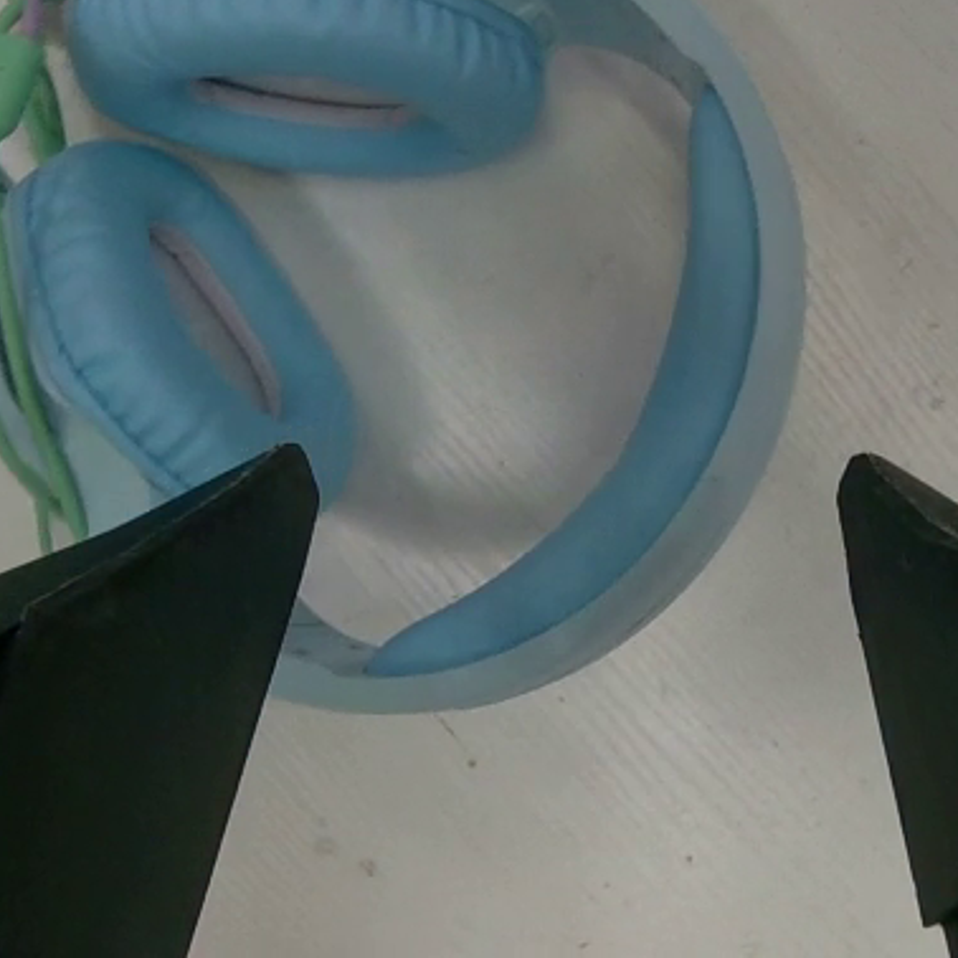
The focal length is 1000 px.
**Question:** In the picture, would the headphones be moved right or left to get to the padded cup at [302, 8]?
**Answer:** right

**Question:** Would the fingertips go beyond being level with the headphones if the gripper moved 10 cm the way it points? Yes or no?
**Answer:** yes

**Question:** Up or down: where is the padded cup in the image relative to the headphones?
**Answer:** up

